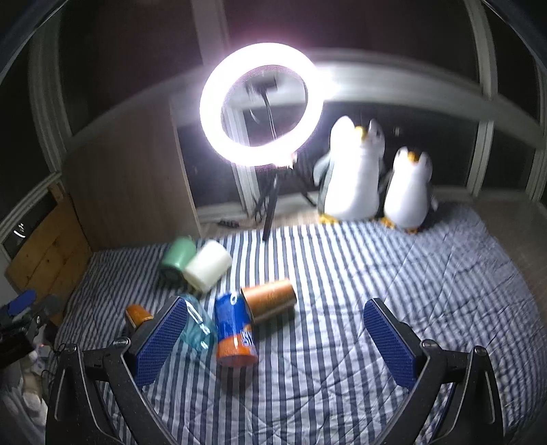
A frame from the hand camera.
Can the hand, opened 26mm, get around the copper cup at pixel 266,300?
Nope.

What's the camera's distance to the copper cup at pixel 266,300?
337mm.

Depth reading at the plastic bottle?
323mm.

